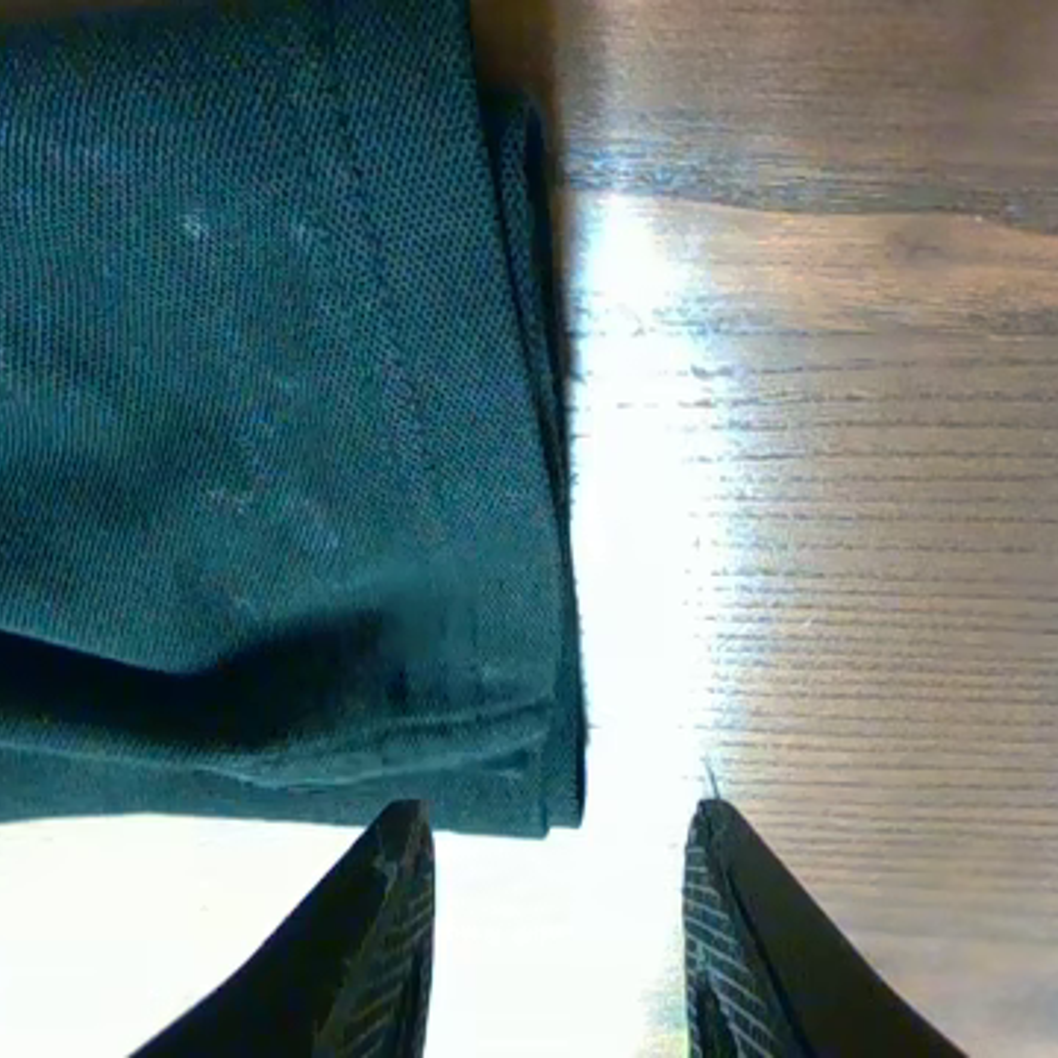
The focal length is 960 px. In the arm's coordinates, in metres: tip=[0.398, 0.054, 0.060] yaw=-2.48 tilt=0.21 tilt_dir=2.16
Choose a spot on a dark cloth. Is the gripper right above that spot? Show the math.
Dark cloth: pixel (95, 421)
Going straight down, the gripper lands at: (570, 486)
Gap right in the picture: about -0.067 m
Gap up in the picture: about 0.017 m
Picture right, in the arm's axes = (cos(yaw), sin(yaw)) = (cos(-2.48), sin(-2.48)) = (-0.789, -0.614)
Picture up, in the arm's axes = (-sin(yaw), cos(yaw)) = (0.614, -0.789)
Move = gap right * picture right + gap up * picture up = -0.067 * (-0.789, -0.614) + 0.017 * (0.614, -0.789) = (0.063, 0.028) m
Goal = tip + move = (0.398, 0.054) + (0.063, 0.028) = (0.461, 0.082) m
Distance to move = sqrt(0.063^2 + 0.028^2) = 0.069 m
Lined up (within 0.02 m)? 0.069 >= 0.02, so no
